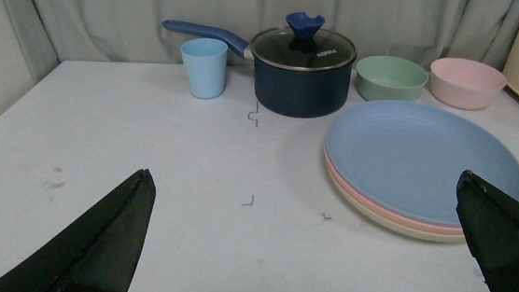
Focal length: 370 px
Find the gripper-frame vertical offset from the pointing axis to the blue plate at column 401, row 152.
244 mm down.

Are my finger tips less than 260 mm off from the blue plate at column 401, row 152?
No.

